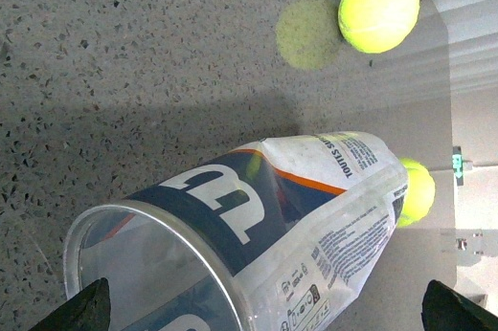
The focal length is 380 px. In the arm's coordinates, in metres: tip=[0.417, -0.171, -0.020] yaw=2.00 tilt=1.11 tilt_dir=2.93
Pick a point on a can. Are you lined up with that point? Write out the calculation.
Can: at (231, 260)
Where the gripper would land if it went straight down: (255, 296)
Offset right in the picture: about -0.006 m
Offset up in the picture: about 0.009 m
Picture right, in the arm's axes = (cos(yaw), sin(yaw)) = (cos(2.00), sin(2.00)) = (-0.416, 0.909)
Picture up, in the arm's axes = (-sin(yaw), cos(yaw)) = (-0.909, -0.416)
Move = offset right * picture right + offset up * picture up = -0.006 * (-0.416, 0.909) + 0.009 * (-0.909, -0.416) = (-0.006, -0.009) m
New position = tip + move = (0.417, -0.171) + (-0.006, -0.009) = (0.411, -0.180) m
Distance to move = sqrt((-0.006)^2 + (-0.009)^2) = 0.011 m
Lined up (within 0.02 m)? 0.011 < 0.02, so yes
